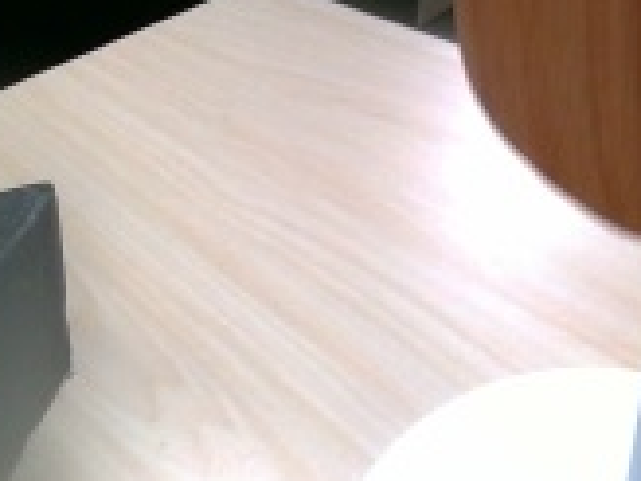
How far back from the lens is the spot at pixel (232, 21)? Answer in a sentence. -> The camera's distance to the spot at pixel (232, 21) comes out to 722 mm.
depth of the spot at pixel (447, 455)
Use a full sentence. -> The distance between the lens and the spot at pixel (447, 455) is 343 mm.
Camera-to-spot at pixel (416, 131) range? Use a full sentence. -> Seen from the camera, the spot at pixel (416, 131) lies at a depth of 551 mm.
How much is the distance from the spot at pixel (447, 455) to the spot at pixel (84, 263)? Use a full sentence. -> The distance of the spot at pixel (447, 455) from the spot at pixel (84, 263) is about 240 mm.
